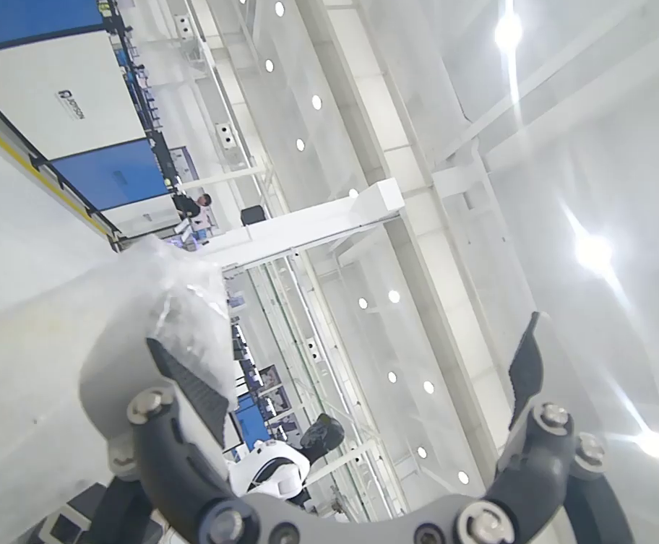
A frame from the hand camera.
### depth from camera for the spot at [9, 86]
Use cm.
approximately 235.9 cm

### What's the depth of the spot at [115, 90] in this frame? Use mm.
approximately 2697 mm

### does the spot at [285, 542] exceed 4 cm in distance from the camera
yes

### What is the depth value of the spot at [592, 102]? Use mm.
approximately 3627 mm

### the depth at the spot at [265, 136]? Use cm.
approximately 672.5 cm

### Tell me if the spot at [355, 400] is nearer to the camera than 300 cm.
no

